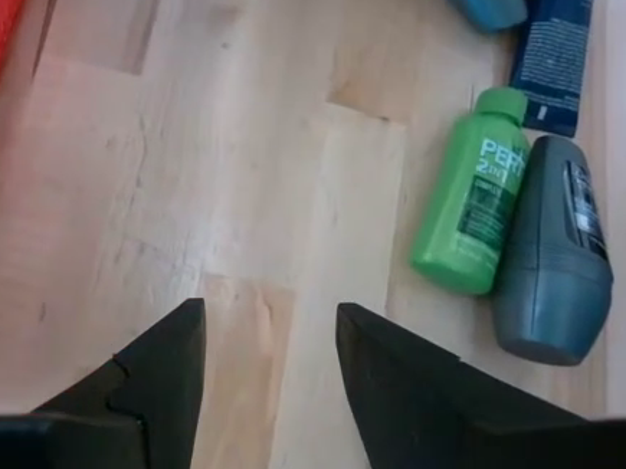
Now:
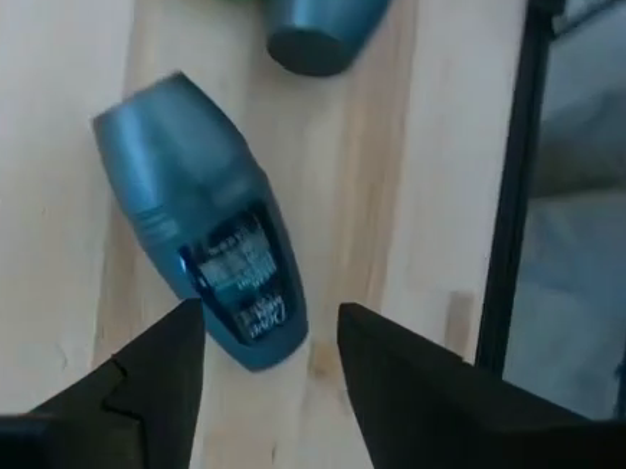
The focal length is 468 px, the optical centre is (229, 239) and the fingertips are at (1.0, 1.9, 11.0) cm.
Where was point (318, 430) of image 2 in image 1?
out of view
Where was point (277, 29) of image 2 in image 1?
[511, 336]
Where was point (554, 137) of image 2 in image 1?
out of view
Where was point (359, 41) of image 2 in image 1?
[585, 350]
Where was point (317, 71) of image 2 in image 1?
[540, 361]
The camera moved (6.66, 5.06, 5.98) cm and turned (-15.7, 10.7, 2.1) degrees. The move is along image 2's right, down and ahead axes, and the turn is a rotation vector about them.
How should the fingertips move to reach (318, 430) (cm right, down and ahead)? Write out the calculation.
Match in image 1: out of view, so can't triangulate
Depth by eye ≈ 20.5 cm
Right of the camera = (x − centre x) × depth / focal length = (318 − 229) × 20.5 / 468 = 3.9 cm
Down from the camera = (y − centre y) × depth / focal length = (430 − 239) × 20.5 / 468 = 8.4 cm
Offset = (right, down, depth) − fingertips = (3.9, 8.4, 20.5) − (1.0, 1.9, 11.0) = (2.9, 6.5, 9.5) cm
Between the fingers? no
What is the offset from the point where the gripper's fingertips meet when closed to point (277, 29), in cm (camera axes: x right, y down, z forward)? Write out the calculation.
Match in image 1: (511, 336)
Lens distortion: small
Without the rotation = (511, 336) rotated by (15.7, -10.7, -2.1) degrees = (400, 196)
Disparity in y = 196 − 29 = 167 px
Pixels from centre = 196 − 239 = -43 px
Depth = (focal length × move down − pixels from centre × move ahead) / disparity = (468 × 5.06 − (-43) × 5.98) / 167 = (2368.08 − (-257.14)) / 167 = 2625.22 / 167 = 15.7 cm
Right of the camera = (x − centre x) × depth / focal length = (277 − 229) × 15.7 / 468 = 1.6 cm
Down from the camera = (y − centre y) × depth / focal length = (29 − 239) × 15.7 / 468 = -7.0 cm
Offset = (right, down, depth) − fingertips = (1.6, -7.0, 15.7) − (1.0, 1.9, 11.0) = (0.6, -8.9, 4.7) cm
Between the fingers? no
